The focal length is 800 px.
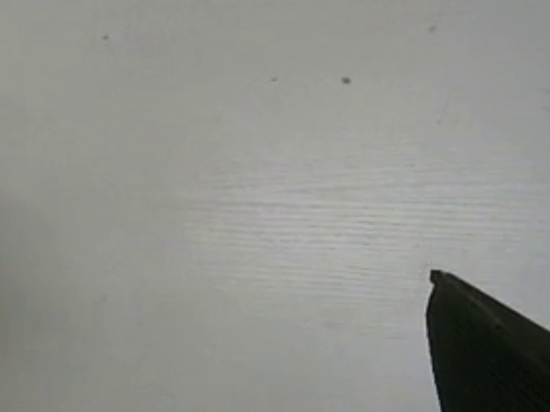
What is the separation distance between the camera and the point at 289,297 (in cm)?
57.4

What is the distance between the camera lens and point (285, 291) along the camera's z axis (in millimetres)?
576

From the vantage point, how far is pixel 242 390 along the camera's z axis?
0.564 m

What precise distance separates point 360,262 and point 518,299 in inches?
4.26

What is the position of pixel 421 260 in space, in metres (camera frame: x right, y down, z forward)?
(0.101, 0.038, 0.561)

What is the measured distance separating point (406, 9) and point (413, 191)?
0.475ft

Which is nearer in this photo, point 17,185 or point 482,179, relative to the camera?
point 482,179

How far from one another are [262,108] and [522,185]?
0.651 ft

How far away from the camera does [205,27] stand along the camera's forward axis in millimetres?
645

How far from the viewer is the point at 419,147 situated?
0.582 m

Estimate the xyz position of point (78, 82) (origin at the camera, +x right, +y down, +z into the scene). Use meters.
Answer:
(-0.166, -0.104, 0.658)

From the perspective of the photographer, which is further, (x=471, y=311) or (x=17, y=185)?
(x=17, y=185)

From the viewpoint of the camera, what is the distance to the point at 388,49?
60.6 centimetres

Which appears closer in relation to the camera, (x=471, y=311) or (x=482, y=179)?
(x=471, y=311)

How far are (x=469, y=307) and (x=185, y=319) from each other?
0.472m

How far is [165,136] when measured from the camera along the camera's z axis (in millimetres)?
627

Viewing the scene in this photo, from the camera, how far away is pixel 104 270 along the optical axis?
0.609 metres

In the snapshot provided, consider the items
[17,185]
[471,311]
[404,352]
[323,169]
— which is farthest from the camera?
[17,185]

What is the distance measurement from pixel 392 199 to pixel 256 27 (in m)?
0.180

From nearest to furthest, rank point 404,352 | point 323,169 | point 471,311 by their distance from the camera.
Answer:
point 471,311, point 404,352, point 323,169

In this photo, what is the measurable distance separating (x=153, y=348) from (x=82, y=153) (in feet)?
0.563

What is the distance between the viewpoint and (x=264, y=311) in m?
0.574

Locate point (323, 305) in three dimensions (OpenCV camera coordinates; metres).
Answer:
(0.034, 0.070, 0.567)
